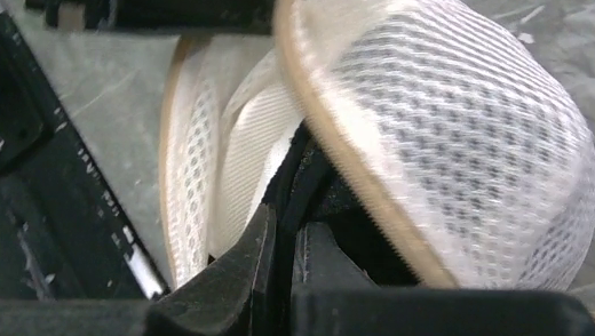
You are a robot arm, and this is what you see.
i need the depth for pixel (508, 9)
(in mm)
285 mm.
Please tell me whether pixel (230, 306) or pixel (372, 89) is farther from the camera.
Pixel (372, 89).
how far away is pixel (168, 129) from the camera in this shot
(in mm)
187 mm.
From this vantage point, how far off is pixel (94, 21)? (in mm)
167 mm.
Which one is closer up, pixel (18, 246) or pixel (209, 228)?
Pixel (209, 228).
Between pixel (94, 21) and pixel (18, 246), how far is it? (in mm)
216 mm.
